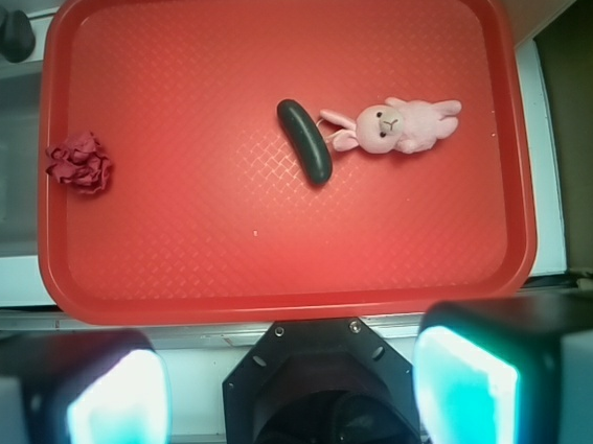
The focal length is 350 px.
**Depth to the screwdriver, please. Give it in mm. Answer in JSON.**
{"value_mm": null}

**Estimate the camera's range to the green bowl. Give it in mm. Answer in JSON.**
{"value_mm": null}

**Measure the spot at pixel 234,102 to the spot at pixel 574,131, straight line. Give it in mm. Answer in JSON.**
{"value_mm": 298}

**From the camera, how far is the bunny, in mm? Answer in JSON.**
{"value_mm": 265}

